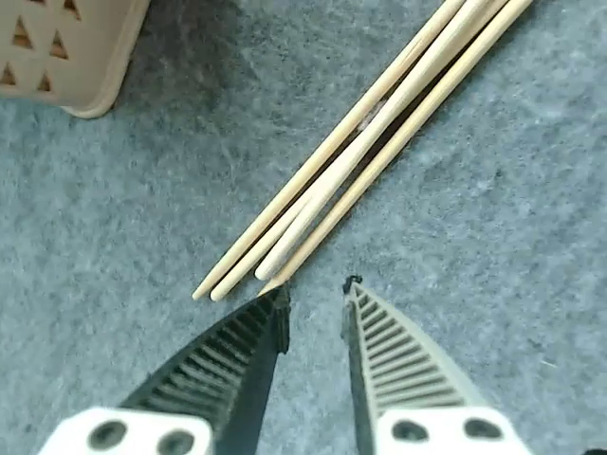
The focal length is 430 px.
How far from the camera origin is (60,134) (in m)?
0.212

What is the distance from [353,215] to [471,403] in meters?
0.098

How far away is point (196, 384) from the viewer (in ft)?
0.292

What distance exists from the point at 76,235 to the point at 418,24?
0.185 metres

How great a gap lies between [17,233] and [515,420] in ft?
0.827

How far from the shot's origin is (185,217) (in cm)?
19.5

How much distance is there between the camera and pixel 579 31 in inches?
5.46

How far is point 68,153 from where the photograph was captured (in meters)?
0.212

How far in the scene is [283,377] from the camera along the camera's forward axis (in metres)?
0.190

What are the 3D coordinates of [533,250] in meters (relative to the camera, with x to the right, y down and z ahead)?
(0.081, 0.008, 0.152)

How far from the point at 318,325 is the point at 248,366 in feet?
0.288

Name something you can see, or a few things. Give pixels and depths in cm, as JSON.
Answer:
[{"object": "loose wooden chopsticks", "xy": [390, 151], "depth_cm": 15.9}]

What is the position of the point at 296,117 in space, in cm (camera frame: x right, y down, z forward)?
(-0.3, -4.5, 17.3)

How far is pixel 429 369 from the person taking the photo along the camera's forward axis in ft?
0.298

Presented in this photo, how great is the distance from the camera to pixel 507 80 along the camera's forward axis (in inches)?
5.79

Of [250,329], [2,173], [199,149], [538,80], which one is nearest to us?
[250,329]

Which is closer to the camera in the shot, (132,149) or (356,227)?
(356,227)

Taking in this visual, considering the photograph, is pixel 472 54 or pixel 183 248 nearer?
pixel 472 54
